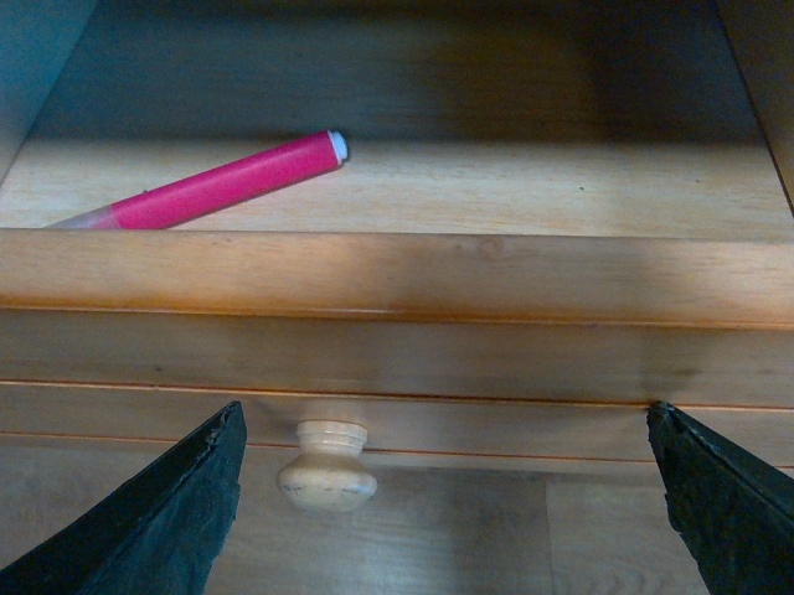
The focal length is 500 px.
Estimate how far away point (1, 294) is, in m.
0.074
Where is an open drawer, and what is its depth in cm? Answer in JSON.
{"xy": [397, 279], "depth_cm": 7.1}
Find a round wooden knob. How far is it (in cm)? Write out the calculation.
Position in the image: (325, 462)
Edge pixels: (327, 420), (327, 510)
Size in the image = 510 - 420 = 90 px
Actual size ≈ 1.9 cm
Depth = focal length * actual size / size in the image = 500 * 1.9 / 90 = 10.6 cm
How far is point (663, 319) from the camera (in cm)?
7.3
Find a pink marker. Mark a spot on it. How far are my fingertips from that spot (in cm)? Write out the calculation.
Where the fingertips would meet: pixel (436, 414), depth ≈ 10.0 cm
Pink marker: pixel (212, 186), depth ≈ 17.7 cm
Ahead = object depth - fingertip depth = 17.7 - 10.0 = 7.7 cm
Right of the fingertips ≈ -7.4 cm
Down from the fingertips ≈ -6.5 cm
Total distance = sqrt(ahead^2 + right^2 + down^2) = sqrt(7.7^2 + (-7.4)^2 + (-6.5)^2) = 12.5 cm
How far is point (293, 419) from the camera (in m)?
0.118
